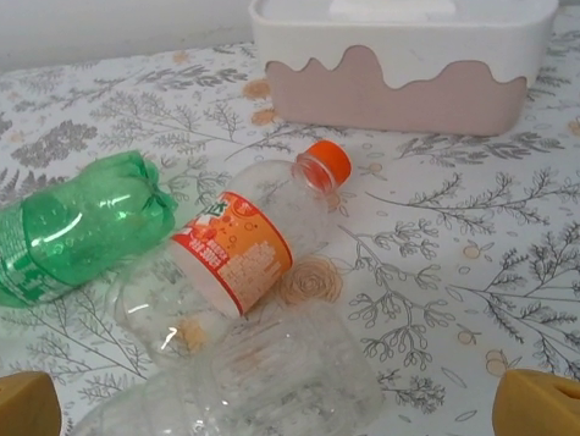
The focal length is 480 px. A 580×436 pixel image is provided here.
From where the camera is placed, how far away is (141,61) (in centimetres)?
47.0

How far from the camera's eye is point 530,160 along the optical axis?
32.2cm

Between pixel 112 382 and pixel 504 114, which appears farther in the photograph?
pixel 504 114

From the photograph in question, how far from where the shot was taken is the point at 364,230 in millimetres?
304

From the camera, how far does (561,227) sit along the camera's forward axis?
286 millimetres

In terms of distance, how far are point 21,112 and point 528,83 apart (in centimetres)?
42.5

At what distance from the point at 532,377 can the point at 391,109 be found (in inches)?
10.67

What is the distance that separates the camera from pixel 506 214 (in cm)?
29.8

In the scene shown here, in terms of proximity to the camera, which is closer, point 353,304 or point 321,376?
point 321,376

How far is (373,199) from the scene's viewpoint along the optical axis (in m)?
0.319

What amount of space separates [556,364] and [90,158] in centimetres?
34.9

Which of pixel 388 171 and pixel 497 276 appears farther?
pixel 388 171

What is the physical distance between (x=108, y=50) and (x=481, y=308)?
0.471m

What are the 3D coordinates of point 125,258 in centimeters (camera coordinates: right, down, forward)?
(-10.1, 2.5, 29.1)

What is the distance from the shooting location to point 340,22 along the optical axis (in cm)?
29.9

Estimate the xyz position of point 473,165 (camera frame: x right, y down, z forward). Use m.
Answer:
(0.122, -0.035, 0.326)

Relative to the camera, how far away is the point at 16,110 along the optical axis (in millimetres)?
447
